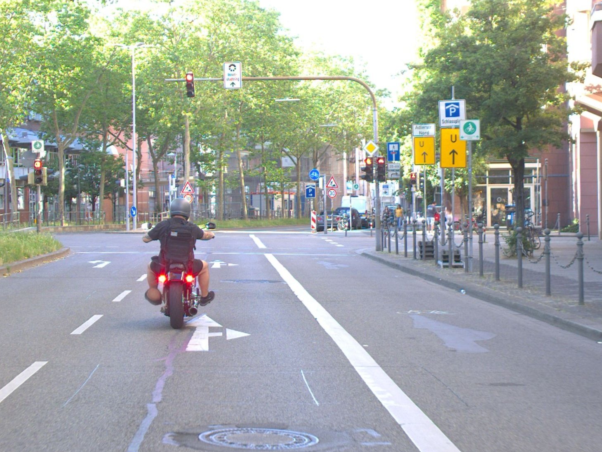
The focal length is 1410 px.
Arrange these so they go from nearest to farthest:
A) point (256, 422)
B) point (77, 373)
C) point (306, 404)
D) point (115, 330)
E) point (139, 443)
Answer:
1. point (139, 443)
2. point (256, 422)
3. point (306, 404)
4. point (77, 373)
5. point (115, 330)

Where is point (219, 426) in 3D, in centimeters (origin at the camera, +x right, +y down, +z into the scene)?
(-57, 140, 994)

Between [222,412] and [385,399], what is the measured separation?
4.99 feet

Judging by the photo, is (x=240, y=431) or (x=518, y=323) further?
(x=518, y=323)

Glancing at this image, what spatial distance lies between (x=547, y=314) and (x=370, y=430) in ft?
33.3

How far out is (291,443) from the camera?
371 inches

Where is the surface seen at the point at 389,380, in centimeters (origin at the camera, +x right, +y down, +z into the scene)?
(80, 139, 1284)

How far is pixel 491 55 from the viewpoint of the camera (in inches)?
1449

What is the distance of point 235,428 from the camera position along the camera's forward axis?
9.93 meters

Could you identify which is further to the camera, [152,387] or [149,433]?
[152,387]

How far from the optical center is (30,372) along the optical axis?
13.2m

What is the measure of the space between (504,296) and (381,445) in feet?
48.1

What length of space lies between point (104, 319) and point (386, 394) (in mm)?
8288

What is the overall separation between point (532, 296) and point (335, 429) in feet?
44.9

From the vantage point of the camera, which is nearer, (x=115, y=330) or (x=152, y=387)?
(x=152, y=387)

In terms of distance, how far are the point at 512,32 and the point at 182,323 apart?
21.9 metres

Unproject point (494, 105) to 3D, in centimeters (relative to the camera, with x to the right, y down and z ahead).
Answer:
(497, -307, 3645)

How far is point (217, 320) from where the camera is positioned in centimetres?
1952

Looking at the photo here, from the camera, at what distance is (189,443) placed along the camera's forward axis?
30.7ft

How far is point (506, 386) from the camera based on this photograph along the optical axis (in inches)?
496

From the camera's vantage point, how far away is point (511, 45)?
3533 centimetres

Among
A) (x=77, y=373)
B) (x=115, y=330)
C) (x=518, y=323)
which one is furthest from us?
(x=518, y=323)

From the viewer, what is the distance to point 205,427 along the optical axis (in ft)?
32.6
